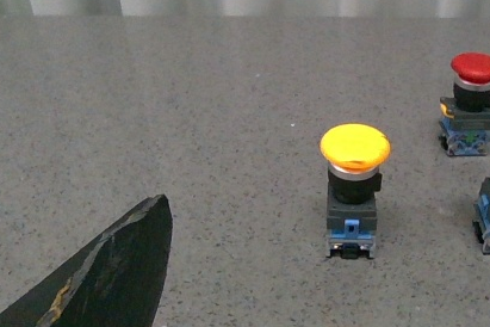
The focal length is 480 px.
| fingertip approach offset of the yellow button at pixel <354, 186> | 13 cm. |
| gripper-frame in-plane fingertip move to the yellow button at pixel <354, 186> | Right: 1 cm, then down: 10 cm. |
